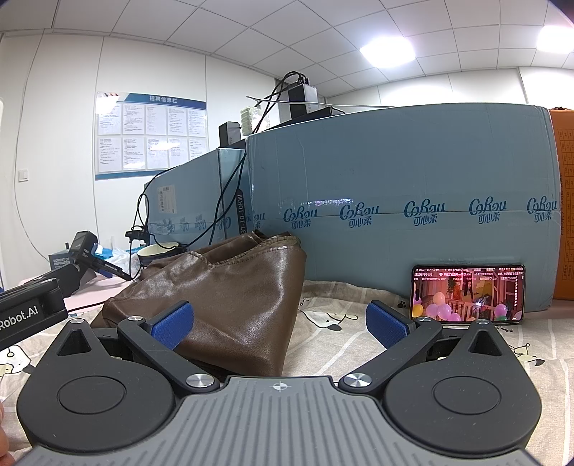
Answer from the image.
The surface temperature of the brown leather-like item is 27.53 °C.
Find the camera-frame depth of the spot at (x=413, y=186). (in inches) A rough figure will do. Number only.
12

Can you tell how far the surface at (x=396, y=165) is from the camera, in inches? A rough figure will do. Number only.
12

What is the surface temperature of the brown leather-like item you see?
The surface temperature of the brown leather-like item is 27.53 °C.

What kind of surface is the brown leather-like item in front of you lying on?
A pale cloth with printed drawings

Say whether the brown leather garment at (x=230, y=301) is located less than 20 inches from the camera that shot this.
yes

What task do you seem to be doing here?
You seem to be handling a brown leather-like item, perhaps to fold or tidy it.

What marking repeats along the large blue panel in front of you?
A dark blue, script-style logo is repeated in a row along the panel.

